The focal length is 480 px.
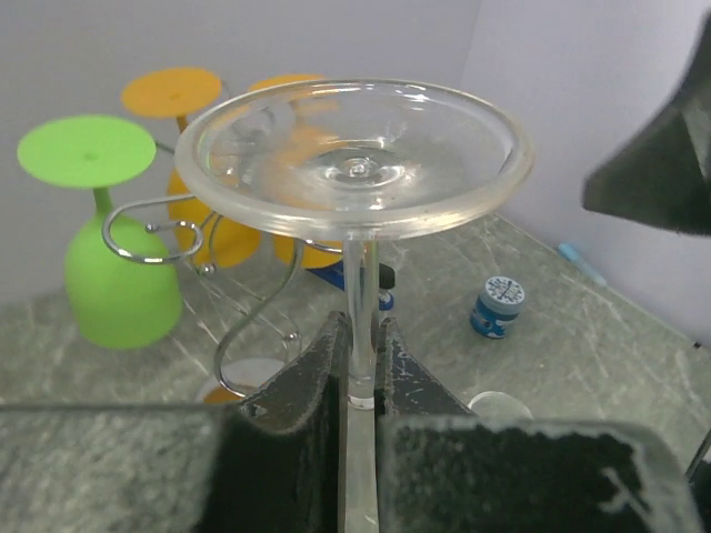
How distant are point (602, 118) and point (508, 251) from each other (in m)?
0.276

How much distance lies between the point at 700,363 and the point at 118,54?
2.980 feet

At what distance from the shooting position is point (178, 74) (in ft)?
1.323

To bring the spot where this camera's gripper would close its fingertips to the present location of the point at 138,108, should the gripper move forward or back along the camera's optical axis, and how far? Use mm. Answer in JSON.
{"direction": "forward", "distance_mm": 223}

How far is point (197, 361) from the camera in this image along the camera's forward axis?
23.73 inches

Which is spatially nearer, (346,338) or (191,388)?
(346,338)

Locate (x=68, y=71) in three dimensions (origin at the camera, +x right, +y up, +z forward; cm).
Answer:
(-30.9, 21.1, 53.7)

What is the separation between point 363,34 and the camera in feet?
2.472

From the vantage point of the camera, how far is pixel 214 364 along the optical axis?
0.574 meters

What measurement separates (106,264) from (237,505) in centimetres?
36.1

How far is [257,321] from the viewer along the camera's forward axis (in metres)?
0.664

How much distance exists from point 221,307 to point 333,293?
160mm

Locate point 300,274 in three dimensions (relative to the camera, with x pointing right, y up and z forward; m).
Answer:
(-0.083, -0.013, 0.745)

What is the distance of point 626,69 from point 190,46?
645 mm

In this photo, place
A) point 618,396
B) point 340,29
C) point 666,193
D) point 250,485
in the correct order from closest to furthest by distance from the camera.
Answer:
point 250,485 → point 666,193 → point 618,396 → point 340,29

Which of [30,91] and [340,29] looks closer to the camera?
[30,91]

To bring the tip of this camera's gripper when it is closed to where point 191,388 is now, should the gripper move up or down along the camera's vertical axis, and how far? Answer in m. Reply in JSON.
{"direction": "down", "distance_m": 0.124}

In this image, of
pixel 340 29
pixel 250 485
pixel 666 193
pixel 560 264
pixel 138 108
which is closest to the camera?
pixel 250 485

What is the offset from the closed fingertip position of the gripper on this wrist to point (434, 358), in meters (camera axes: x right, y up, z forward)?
(0.105, -0.108, 0.504)

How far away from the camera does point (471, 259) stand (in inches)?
32.82

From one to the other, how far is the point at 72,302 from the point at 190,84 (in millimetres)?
193

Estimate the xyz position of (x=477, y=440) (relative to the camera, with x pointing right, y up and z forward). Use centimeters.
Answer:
(0.8, -1.2, 3.2)

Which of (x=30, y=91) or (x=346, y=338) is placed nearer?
(x=346, y=338)

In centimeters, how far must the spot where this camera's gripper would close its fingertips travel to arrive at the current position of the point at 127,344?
32.1

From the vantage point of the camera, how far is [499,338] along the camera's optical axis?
695mm

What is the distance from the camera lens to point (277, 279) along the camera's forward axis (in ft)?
2.406

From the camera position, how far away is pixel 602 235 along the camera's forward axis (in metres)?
0.851
